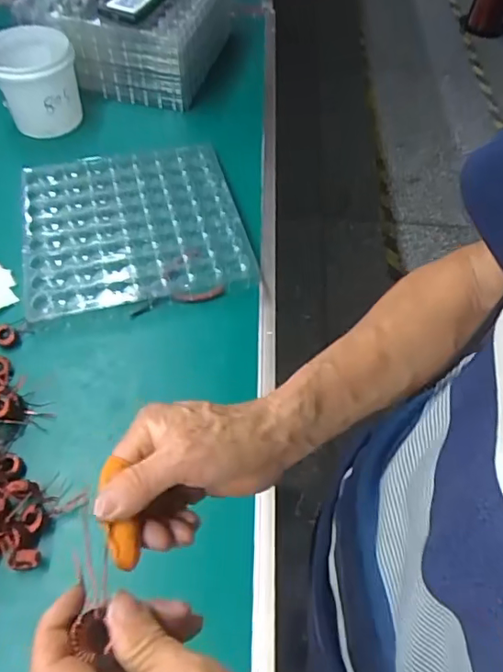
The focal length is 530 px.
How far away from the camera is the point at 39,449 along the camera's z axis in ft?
1.83

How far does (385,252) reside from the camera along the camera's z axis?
1.67 metres

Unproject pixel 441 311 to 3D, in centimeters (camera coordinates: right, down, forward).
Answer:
(13.9, -1.8, 38.4)

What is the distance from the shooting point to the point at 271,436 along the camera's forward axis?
319 mm

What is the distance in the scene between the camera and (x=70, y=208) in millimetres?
748

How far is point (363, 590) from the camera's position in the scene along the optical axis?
37.0cm

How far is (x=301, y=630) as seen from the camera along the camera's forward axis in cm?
104.1

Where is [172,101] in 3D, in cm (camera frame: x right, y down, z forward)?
(-13.2, -39.2, 87.5)

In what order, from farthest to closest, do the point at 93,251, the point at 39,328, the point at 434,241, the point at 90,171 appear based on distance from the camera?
the point at 434,241, the point at 90,171, the point at 93,251, the point at 39,328

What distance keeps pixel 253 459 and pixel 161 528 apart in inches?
2.57

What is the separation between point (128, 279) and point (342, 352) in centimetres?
37.4

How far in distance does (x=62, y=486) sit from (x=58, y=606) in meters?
0.29

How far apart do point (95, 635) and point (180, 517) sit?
0.264ft

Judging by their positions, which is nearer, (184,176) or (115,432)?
(115,432)

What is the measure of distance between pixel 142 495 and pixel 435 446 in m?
0.18

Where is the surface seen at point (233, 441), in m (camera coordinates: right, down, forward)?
(-0.010, 0.060, 0.307)

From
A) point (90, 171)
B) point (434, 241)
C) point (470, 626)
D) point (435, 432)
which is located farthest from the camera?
point (434, 241)

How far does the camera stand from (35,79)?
75.5cm

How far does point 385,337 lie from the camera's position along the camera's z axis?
1.224 ft

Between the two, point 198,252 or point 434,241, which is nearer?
point 198,252

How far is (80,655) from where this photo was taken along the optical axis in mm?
248

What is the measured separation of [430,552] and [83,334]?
48.5 cm
